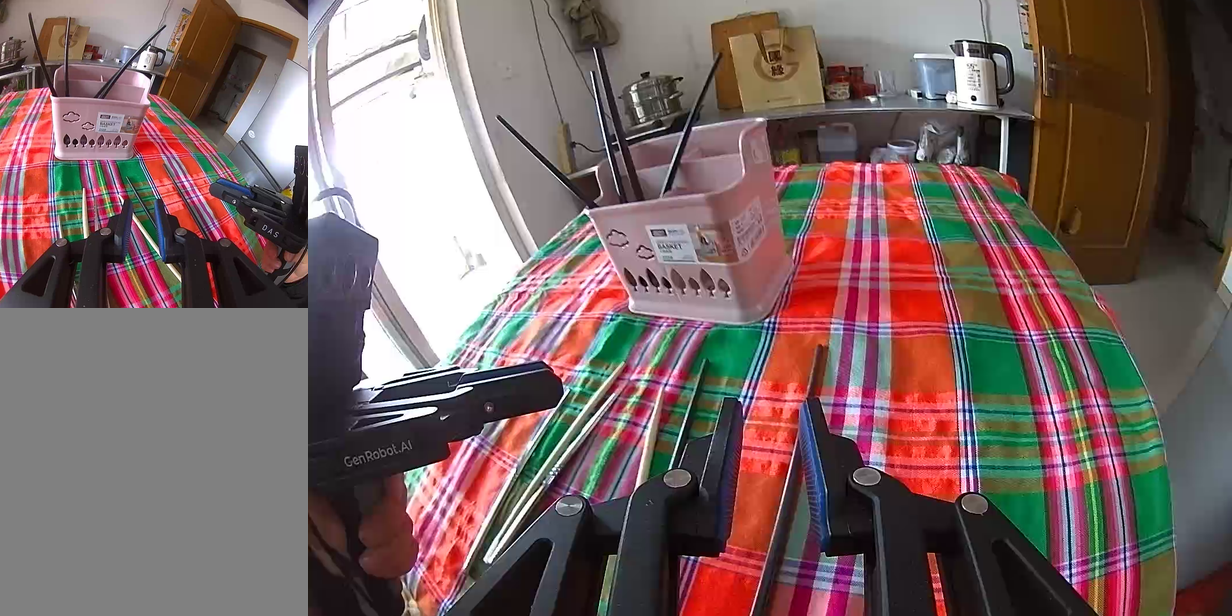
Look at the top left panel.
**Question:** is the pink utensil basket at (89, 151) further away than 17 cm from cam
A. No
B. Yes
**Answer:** B

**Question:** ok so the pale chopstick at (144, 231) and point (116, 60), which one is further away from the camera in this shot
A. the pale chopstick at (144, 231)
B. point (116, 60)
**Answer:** B

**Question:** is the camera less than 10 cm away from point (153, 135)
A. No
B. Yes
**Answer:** A

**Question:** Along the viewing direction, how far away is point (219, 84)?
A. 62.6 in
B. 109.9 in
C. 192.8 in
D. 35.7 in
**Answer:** B

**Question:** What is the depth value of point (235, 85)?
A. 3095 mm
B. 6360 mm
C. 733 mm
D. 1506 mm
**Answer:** A

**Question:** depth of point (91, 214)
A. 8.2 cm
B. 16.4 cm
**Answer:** B

